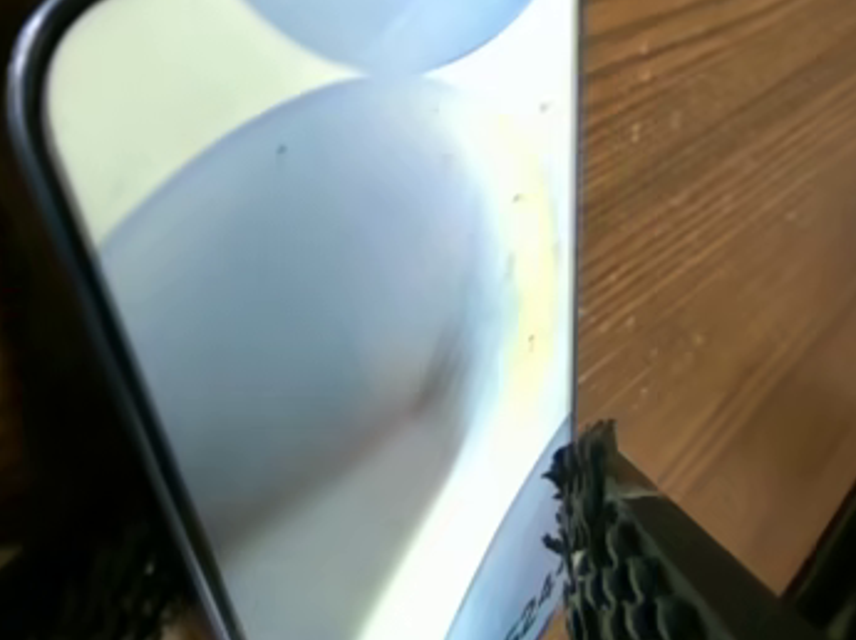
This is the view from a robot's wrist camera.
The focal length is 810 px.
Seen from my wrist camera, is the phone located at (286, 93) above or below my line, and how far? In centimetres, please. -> 4.8 cm up
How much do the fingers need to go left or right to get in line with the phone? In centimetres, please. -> 0.4 cm to the left
